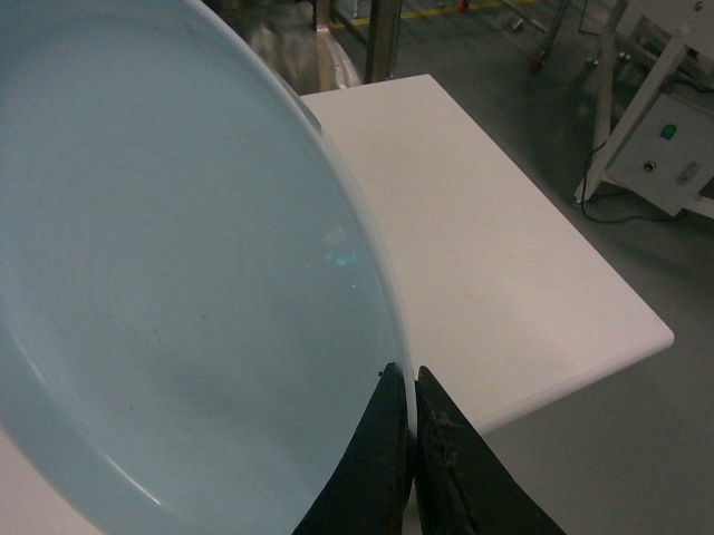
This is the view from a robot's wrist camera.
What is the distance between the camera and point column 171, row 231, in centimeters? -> It's 11.9 centimeters away.
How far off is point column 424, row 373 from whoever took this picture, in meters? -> I'd say 0.092 meters.
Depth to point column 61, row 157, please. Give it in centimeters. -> The camera is 12.3 centimeters from point column 61, row 157.
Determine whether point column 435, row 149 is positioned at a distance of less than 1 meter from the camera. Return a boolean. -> true
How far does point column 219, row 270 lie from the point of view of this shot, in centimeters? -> Looks like 11.6 centimeters.
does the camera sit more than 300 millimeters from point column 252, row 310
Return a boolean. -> false
